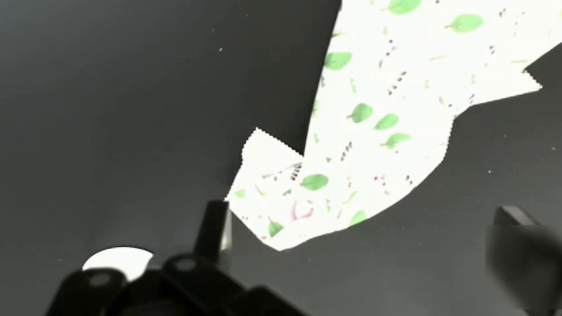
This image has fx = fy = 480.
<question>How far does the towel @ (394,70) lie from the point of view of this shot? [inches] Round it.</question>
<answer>12 in</answer>
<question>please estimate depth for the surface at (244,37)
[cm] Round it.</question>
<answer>31 cm</answer>
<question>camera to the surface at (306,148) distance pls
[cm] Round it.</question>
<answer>34 cm</answer>
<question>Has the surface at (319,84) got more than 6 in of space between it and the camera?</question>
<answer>yes</answer>
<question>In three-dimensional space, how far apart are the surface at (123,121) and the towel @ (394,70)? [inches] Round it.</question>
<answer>7 in</answer>
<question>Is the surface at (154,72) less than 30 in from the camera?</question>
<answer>yes</answer>
